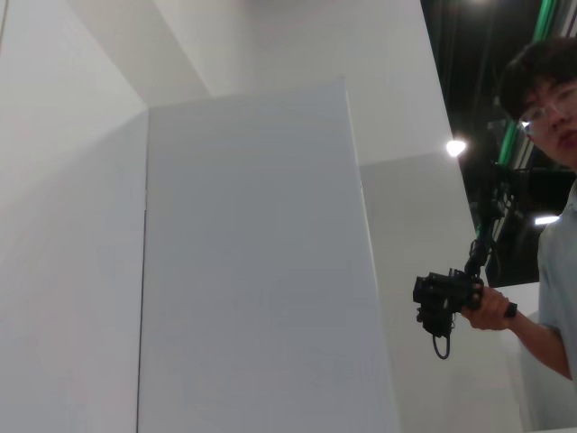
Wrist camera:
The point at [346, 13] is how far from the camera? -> roughly 2324 millimetres
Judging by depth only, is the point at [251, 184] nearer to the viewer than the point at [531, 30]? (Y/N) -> Y
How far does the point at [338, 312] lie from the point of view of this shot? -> roughly 824 millimetres
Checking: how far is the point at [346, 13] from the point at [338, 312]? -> roughly 1814 millimetres
